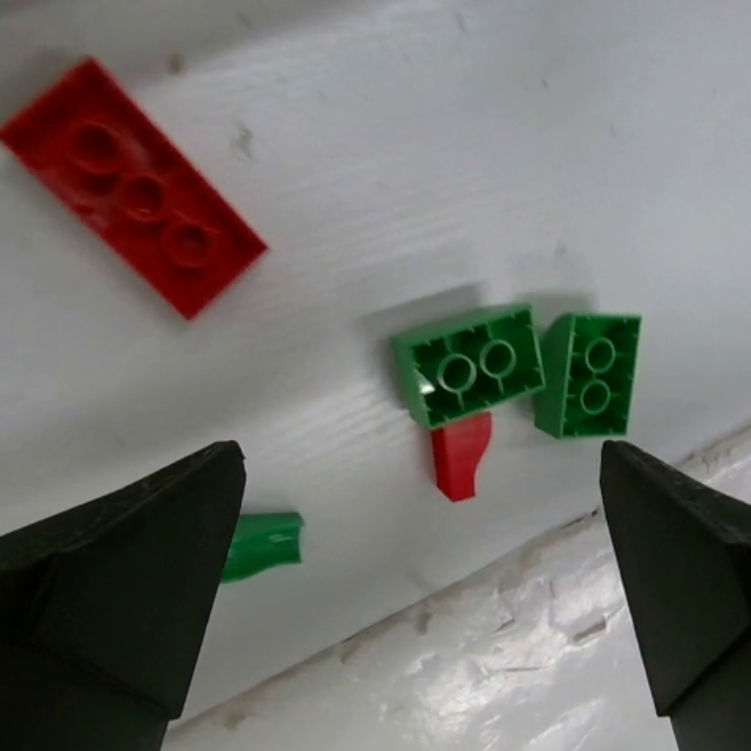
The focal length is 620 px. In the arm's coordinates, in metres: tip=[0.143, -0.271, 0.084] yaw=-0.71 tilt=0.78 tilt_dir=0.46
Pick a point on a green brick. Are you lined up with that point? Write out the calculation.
Green brick: pixel (474, 362)
Where the gripper would land if it went straight down: (348, 396)
Gap right in the picture ≈ 0.041 m
Gap up in the picture ≈ 0.012 m
Picture right, in the arm's axes = (cos(yaw), sin(yaw)) = (cos(-0.71), sin(-0.71)) = (0.758, -0.652)
Picture up, in the arm's axes = (-sin(yaw), cos(yaw)) = (0.652, 0.758)
Move = gap right × picture right + gap up × picture up = 0.041 × (0.758, -0.652) + 0.012 × (0.652, 0.758) = (0.039, -0.018) m
Target = tip + move = (0.143, -0.271) + (0.039, -0.018) = (0.182, -0.289) m
Distance to move = √(0.039² + (-0.018)²) = 0.043 m
Lined up (within 0.02 m)? 0.043 ≥ 0.02, so no
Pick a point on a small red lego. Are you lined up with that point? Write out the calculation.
Small red lego: pixel (81, 138)
Where the gripper would land if it went straight down: (348, 396)
Gap right in the picture ≈ -0.071 m
Gap up in the picture ≈ 0.078 m
Picture right, in the arm's axes = (cos(yaw), sin(yaw)) = (cos(-0.71), sin(-0.71)) = (0.758, -0.652)
Picture up, in the arm's axes = (-sin(yaw), cos(yaw)) = (0.652, 0.758)
Move = gap right × picture right + gap up × picture up = -0.071 × (0.758, -0.652) + 0.078 × (0.652, 0.758) = (-0.003, 0.105) m
Target = tip + move = (0.143, -0.271) + (-0.003, 0.105) = (0.140, -0.166) m
Distance to move = √((-0.003)² + 0.105²) = 0.105 m
Lined up (within 0.02 m)? 0.105 ≥ 0.02, so no
